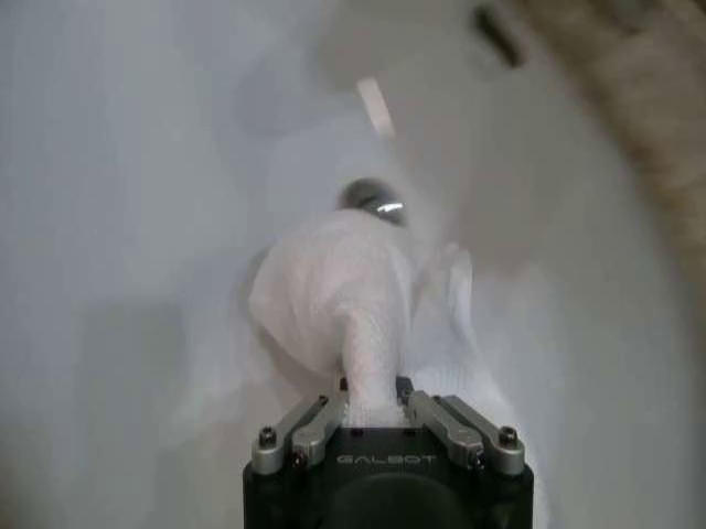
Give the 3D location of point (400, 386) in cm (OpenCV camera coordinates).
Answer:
(2.2, 4.2, 17.6)

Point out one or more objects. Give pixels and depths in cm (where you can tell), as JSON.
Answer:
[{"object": "chrome drain", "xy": [372, 197]}, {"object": "towel", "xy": [343, 299], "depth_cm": 18.8}]

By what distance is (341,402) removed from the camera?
0.161 metres

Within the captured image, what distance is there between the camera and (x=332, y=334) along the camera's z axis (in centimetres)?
18.9

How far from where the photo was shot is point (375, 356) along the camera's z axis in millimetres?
174

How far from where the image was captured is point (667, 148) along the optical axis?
0.183 meters

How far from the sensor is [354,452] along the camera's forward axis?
0.134 metres

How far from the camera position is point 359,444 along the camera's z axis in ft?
0.453

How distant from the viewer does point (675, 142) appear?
182mm

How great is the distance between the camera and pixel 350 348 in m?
0.176
